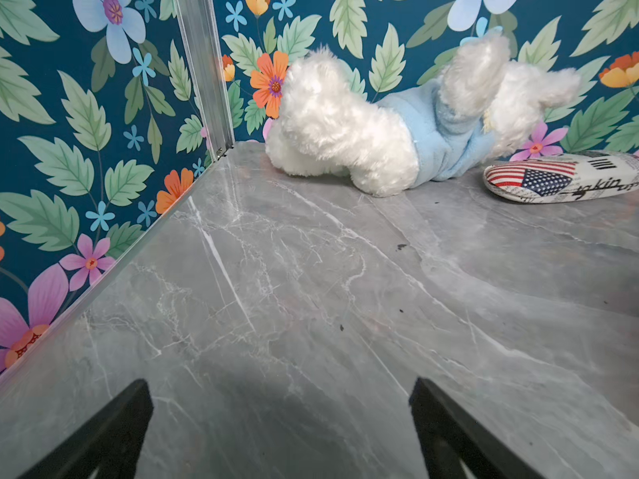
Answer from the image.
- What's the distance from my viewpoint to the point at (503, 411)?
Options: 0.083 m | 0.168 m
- 0.168 m
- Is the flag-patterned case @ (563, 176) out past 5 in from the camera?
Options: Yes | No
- Yes
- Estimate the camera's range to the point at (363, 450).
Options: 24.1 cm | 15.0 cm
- 15.0 cm
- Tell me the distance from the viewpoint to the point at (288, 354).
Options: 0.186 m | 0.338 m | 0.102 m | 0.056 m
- 0.186 m
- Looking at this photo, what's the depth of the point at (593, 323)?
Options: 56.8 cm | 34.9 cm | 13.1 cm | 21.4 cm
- 21.4 cm
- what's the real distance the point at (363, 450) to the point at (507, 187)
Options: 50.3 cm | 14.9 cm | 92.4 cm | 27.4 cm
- 27.4 cm
